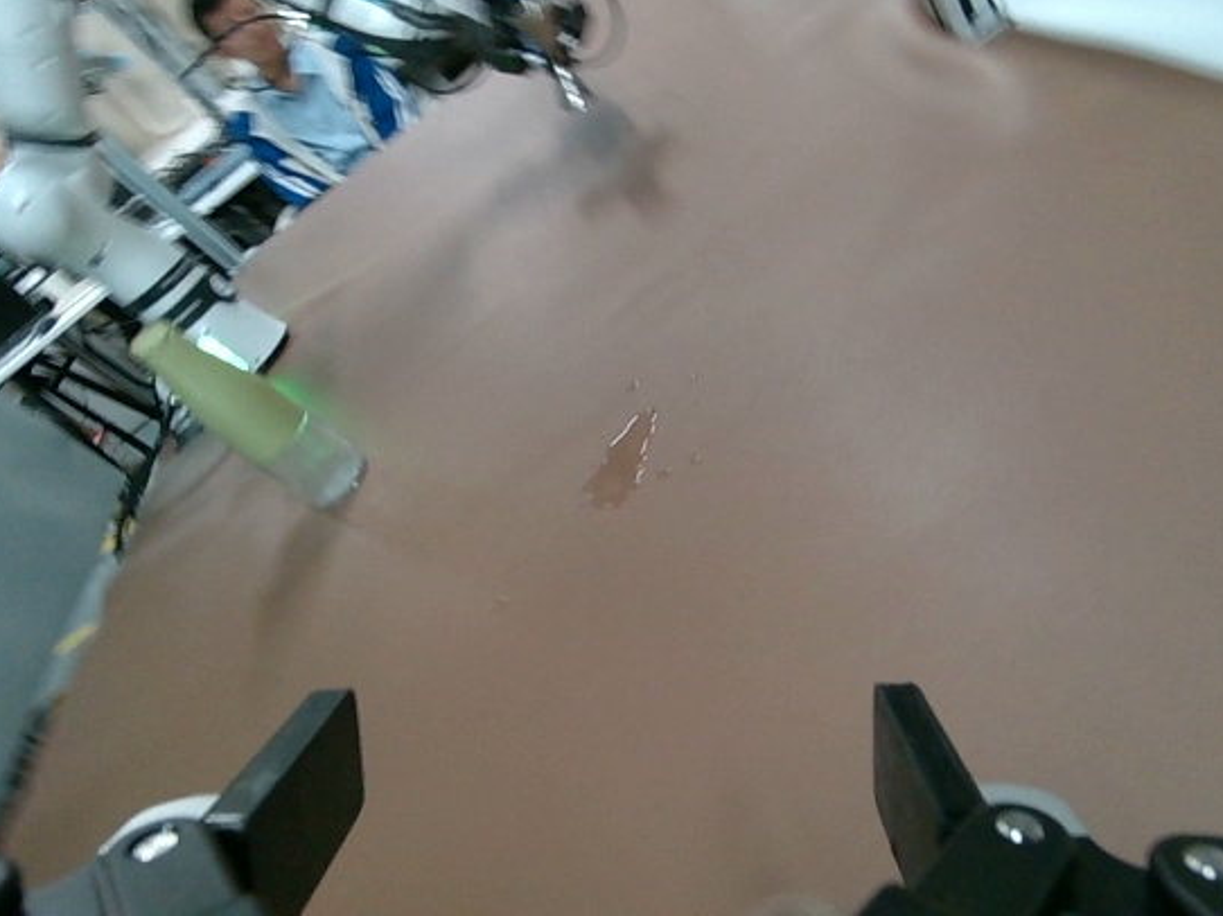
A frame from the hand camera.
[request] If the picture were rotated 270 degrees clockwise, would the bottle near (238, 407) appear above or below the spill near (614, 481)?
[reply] Below.
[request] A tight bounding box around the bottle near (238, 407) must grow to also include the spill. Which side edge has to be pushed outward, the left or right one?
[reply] Right.
